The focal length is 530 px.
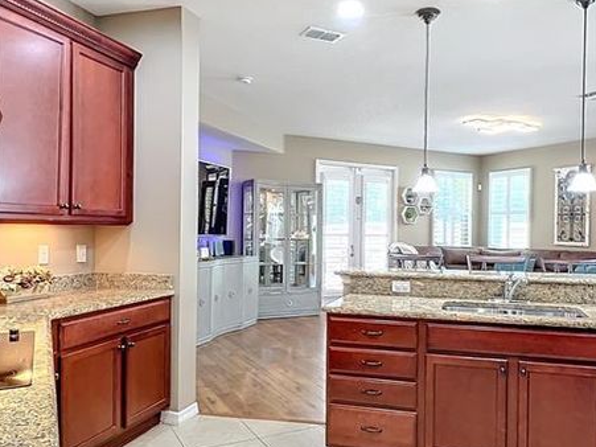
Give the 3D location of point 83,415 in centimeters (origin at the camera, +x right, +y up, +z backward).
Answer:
(-110, -100, -282)

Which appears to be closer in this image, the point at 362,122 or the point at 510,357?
the point at 510,357

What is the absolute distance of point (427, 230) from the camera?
31.1ft

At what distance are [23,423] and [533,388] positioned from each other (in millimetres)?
2230

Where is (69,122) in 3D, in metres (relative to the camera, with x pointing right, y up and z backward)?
(-1.31, 0.59, -3.20)

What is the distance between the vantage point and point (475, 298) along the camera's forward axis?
3216 millimetres

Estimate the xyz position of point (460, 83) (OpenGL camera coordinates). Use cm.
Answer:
(163, 137, -514)

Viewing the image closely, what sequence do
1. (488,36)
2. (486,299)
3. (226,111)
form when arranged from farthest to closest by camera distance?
(226,111), (488,36), (486,299)

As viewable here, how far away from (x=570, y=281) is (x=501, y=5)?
178cm

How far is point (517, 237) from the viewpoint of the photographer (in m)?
9.18

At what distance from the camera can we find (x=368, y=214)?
29.3 ft

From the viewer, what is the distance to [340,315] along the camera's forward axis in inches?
115

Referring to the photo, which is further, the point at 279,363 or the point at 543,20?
the point at 279,363

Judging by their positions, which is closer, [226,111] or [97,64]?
[97,64]

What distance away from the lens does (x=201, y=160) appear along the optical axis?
6.71 meters

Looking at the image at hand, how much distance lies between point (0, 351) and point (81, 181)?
1.48 m

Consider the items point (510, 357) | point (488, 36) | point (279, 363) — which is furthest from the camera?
point (279, 363)

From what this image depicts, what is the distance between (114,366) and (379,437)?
1.53 meters

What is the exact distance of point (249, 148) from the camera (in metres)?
7.70

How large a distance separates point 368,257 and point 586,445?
644 centimetres

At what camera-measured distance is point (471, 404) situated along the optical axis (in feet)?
8.74

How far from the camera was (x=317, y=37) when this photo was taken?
4029mm

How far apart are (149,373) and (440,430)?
1.78 m
